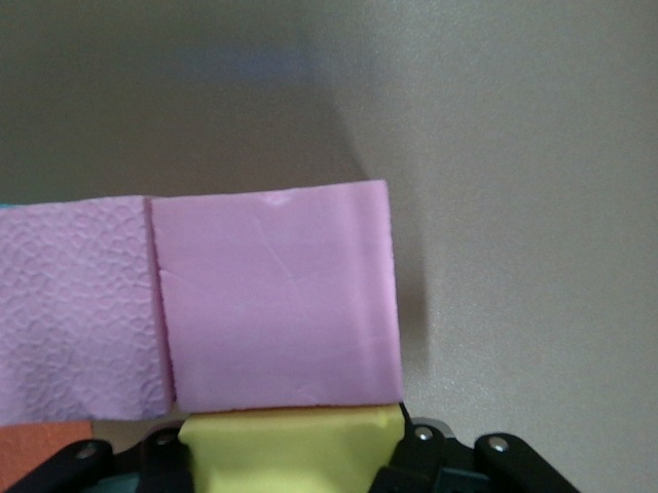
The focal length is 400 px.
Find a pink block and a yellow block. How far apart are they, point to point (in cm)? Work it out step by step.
Pink block: pixel (278, 277), depth ≈ 10.4 cm
Yellow block: pixel (314, 449), depth ≈ 10.4 cm
Gap across the image ≈ 4.6 cm
Depth gap = 10.4 − 10.4 = 0.0 cm
Distance = √(gap across the image² + depth gap²) = √(4.6² + 0.0²) = 4.6 cm
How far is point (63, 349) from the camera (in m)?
0.105
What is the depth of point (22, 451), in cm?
14.2
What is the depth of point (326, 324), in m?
0.105
